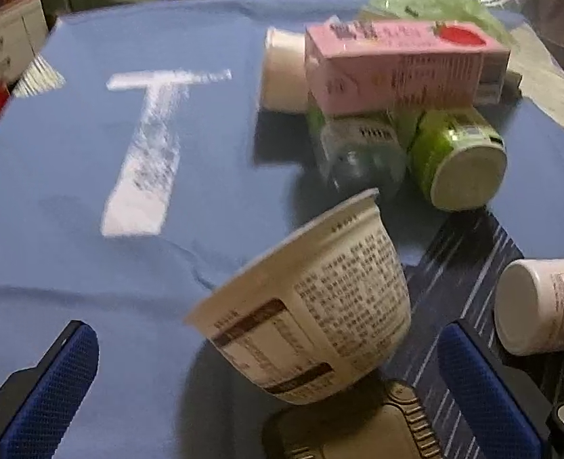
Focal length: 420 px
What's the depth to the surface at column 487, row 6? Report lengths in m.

Approximately 1.033 m.

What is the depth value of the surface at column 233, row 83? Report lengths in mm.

I'd estimate 349 mm.

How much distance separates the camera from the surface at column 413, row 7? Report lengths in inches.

11.9 in from the camera.

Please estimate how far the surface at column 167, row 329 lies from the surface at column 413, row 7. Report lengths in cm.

30.7 cm or so.

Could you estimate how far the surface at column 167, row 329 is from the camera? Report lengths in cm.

I'd estimate 19.9 cm.

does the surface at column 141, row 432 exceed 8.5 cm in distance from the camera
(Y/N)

Y.

